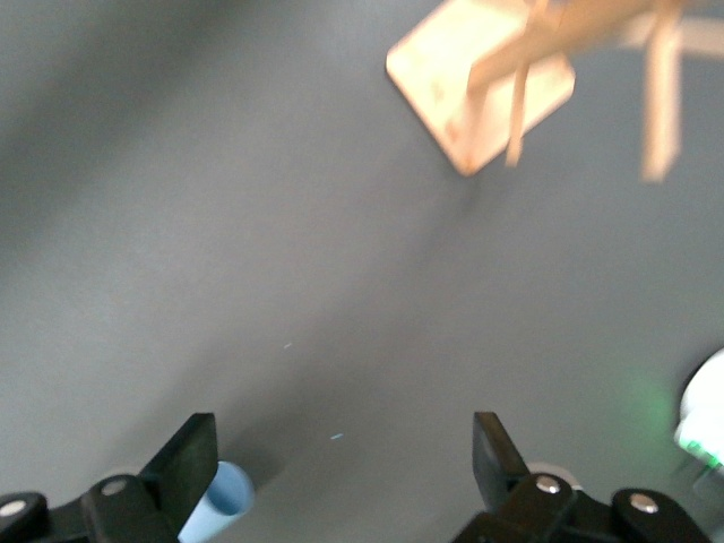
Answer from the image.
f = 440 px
Q: Let me know the depth of the surface at (51, 251).
A: 530 mm
Q: Let me know the depth of the surface at (62, 433).
A: 592 mm
Q: Let me know the depth of the surface at (84, 289).
A: 544 mm
Q: Let me know the depth of the surface at (505, 104).
A: 502 mm
